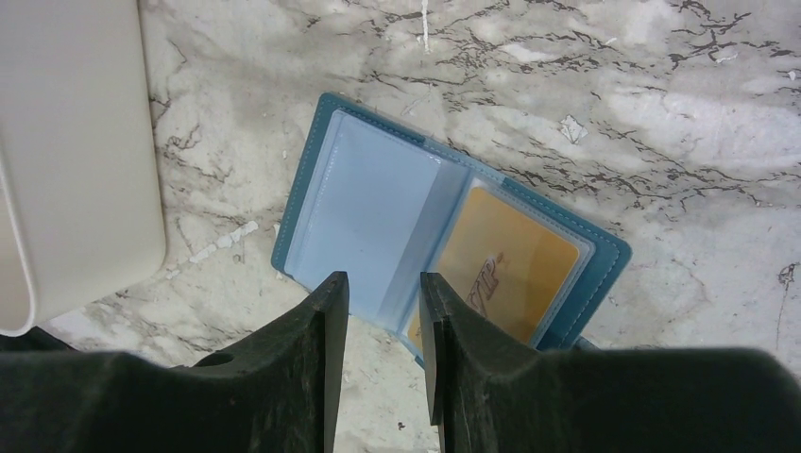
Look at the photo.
> How far ahead along the tool axis is the card holder seen at [384, 184] from the TCP? I need it in m. Use a full sentence.
The approach depth from the fingertips to the card holder seen at [384, 184] is about 0.056 m.
> How far do I shift left or right to line up with the gold credit card? I need it in m. Use a full sentence.
For the fingers to line up with the gold credit card, the hand should shift 0.049 m to the right.
> The gold credit card: how far in front of the fingers, along the direction the hand points? I need it in m. Use a full sentence.
Depth-wise, along the approach, the gold credit card lies in front of the fingers by 0.015 m.
